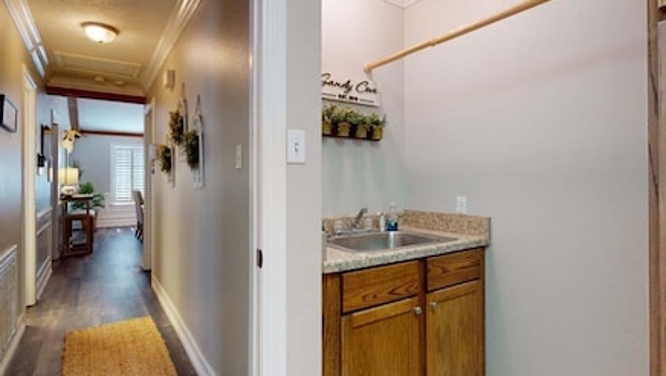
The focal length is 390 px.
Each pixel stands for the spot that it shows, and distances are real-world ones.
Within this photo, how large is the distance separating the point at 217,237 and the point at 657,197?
193 centimetres

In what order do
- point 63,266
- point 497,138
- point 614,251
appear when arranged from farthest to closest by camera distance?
point 63,266 → point 497,138 → point 614,251

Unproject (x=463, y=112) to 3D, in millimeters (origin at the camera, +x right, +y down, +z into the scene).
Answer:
(752, -434, 2153)

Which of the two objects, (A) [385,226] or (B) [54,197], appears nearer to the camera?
(A) [385,226]

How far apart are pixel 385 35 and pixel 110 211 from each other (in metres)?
9.85

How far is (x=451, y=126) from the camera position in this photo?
7.30 feet

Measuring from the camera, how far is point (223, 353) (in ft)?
6.84

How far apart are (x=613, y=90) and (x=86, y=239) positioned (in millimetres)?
7076

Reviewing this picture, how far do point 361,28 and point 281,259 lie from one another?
1.69m

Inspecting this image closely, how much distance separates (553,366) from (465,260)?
1.96 ft

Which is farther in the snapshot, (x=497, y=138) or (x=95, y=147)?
(x=95, y=147)

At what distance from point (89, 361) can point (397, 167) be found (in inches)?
93.8

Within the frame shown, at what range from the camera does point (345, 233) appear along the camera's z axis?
225cm

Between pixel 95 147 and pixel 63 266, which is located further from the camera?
pixel 95 147

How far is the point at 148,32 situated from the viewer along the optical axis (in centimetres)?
330

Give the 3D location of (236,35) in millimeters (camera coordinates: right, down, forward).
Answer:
(-446, -718, 1849)

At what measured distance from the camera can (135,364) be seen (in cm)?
266

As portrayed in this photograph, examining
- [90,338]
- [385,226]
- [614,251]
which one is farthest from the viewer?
[90,338]

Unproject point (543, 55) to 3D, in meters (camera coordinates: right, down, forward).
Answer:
(1.00, -0.63, 1.76)

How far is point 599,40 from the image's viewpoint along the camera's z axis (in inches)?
60.8

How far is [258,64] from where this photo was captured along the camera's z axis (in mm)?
1245

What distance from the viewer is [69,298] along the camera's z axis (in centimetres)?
412

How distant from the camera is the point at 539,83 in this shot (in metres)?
1.77
